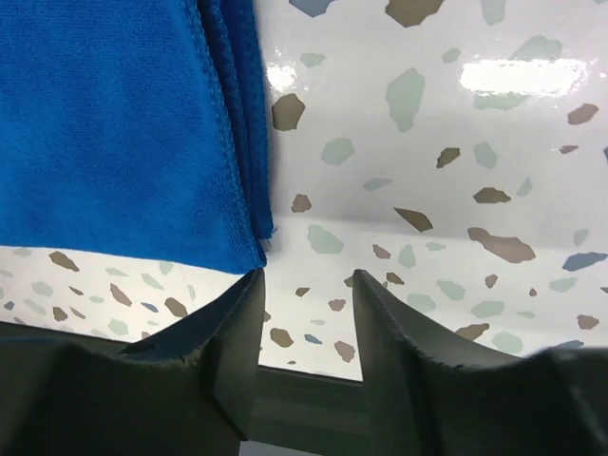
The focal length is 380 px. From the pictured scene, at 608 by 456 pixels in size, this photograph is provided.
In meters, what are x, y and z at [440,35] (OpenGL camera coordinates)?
(0.041, 0.063, -0.118)

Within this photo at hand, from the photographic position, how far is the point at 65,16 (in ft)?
0.43

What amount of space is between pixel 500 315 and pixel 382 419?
0.404 feet

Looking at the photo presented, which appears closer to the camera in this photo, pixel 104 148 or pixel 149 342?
pixel 149 342

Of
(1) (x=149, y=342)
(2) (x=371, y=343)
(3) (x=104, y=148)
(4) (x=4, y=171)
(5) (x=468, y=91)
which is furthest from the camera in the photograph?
(4) (x=4, y=171)

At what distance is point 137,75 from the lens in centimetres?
13.9

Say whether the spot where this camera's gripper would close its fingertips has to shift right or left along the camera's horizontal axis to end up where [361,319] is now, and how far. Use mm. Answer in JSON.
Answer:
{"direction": "right", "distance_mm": 18}

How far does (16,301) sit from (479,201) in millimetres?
328

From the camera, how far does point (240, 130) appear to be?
144 millimetres

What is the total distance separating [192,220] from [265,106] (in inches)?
2.63

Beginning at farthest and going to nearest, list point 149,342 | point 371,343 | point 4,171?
point 4,171, point 371,343, point 149,342

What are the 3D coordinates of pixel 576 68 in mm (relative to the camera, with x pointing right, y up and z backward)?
(83, 52, -116)

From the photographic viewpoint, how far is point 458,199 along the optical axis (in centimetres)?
15.2

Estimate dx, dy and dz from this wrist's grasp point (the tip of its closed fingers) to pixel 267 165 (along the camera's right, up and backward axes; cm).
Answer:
(-1.7, 4.7, -0.8)

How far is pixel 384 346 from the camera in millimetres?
88

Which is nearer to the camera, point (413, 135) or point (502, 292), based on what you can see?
point (413, 135)

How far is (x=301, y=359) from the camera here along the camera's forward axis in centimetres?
24.6

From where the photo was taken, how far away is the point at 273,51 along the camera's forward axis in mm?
132

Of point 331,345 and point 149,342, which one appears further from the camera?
point 331,345

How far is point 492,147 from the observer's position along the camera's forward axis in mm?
136

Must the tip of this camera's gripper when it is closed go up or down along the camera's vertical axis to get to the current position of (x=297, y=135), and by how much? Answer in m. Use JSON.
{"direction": "up", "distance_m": 0.057}

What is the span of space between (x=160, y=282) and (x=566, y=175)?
0.706 feet

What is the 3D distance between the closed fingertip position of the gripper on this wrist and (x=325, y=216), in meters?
0.04

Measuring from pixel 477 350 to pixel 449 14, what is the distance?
10.1cm

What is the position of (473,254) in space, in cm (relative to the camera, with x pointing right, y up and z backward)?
(7.3, -0.9, -16.7)

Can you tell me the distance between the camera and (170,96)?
0.14m

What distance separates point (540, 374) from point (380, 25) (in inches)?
4.65
